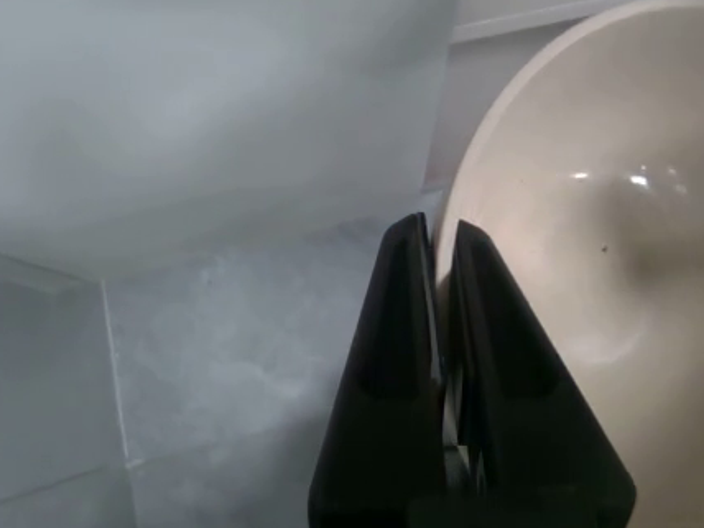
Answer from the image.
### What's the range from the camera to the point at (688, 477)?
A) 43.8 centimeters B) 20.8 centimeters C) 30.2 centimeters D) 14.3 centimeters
D

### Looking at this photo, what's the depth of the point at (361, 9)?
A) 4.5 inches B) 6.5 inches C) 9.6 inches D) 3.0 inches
C

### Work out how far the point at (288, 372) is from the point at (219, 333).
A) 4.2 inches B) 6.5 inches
A

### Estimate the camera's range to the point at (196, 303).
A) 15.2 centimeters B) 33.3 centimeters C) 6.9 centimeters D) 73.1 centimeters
D

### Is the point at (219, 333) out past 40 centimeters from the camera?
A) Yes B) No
A

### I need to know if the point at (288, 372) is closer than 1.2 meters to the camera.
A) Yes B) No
A

